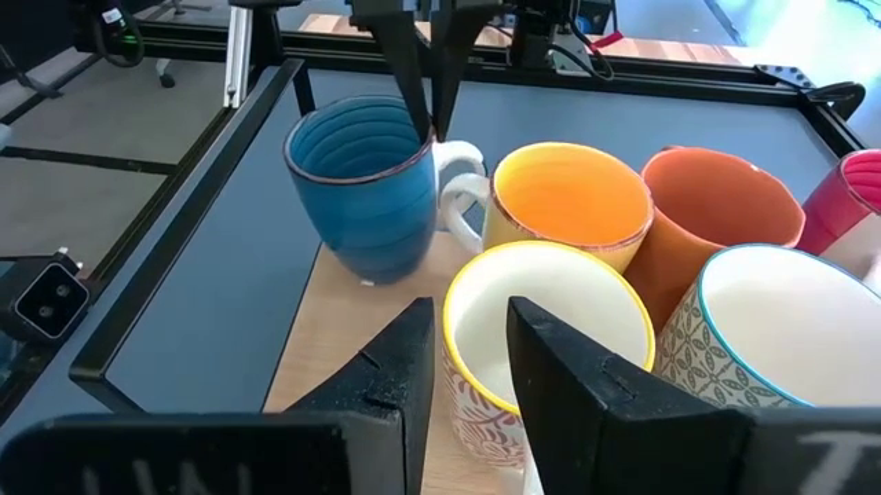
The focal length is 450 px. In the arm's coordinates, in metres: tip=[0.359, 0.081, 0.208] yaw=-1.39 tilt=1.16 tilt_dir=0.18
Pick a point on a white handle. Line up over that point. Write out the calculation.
White handle: pixel (461, 186)
Where the gripper would land: below the picture
Offset right in the picture: about 0.005 m
Offset up in the picture: about 0.158 m
Picture right, in the arm's axes = (cos(yaw), sin(yaw)) = (cos(-1.39), sin(-1.39)) = (0.180, -0.984)
Picture up, in the arm's axes = (-sin(yaw), cos(yaw)) = (0.984, 0.180)
Move = offset right * picture right + offset up * picture up = 0.005 * (0.180, -0.984) + 0.158 * (0.984, 0.180) = (0.156, 0.024) m
Goal = tip + move = (0.359, 0.081) + (0.156, 0.024) = (0.515, 0.105) m
Distance to move = sqrt(0.156^2 + 0.024^2) = 0.158 m
Lined up before moving (within 0.02 m)? 0.158 >= 0.02, so no
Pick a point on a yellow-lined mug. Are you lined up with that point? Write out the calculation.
Yellow-lined mug: pixel (571, 206)
Where the gripper would land: below the picture
Offset right in the picture: about 0.073 m
Offset up in the picture: about 0.148 m
Picture right, in the arm's axes = (cos(yaw), sin(yaw)) = (cos(-1.39), sin(-1.39)) = (0.180, -0.984)
Picture up, in the arm's axes = (-sin(yaw), cos(yaw)) = (0.984, 0.180)
Move = offset right * picture right + offset up * picture up = 0.073 * (0.180, -0.984) + 0.148 * (0.984, 0.180) = (0.159, -0.045) m
Goal = tip + move = (0.359, 0.081) + (0.159, -0.045) = (0.518, 0.036) m
Distance to move = sqrt(0.159^2 + (-0.045)^2) = 0.165 m
Lined up (within 0.02 m)? 0.165 >= 0.02, so no
